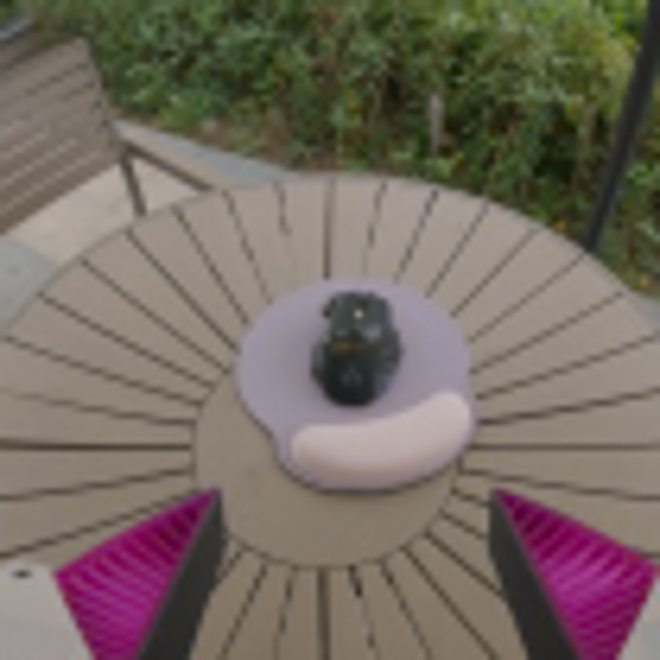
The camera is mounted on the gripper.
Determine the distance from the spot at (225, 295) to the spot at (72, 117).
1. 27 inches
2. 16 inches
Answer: 1.
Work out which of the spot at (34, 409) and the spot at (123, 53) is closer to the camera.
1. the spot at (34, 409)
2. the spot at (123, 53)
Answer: 1.
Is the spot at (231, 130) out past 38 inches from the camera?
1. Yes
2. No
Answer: 1.
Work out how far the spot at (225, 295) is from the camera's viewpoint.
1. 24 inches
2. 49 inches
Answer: 1.
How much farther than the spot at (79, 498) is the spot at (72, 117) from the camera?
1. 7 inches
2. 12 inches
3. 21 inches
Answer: 3.
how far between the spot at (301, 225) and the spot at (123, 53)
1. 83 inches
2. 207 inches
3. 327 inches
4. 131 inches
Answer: 1.
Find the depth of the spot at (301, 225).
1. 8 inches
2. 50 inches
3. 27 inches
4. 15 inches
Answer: 3.
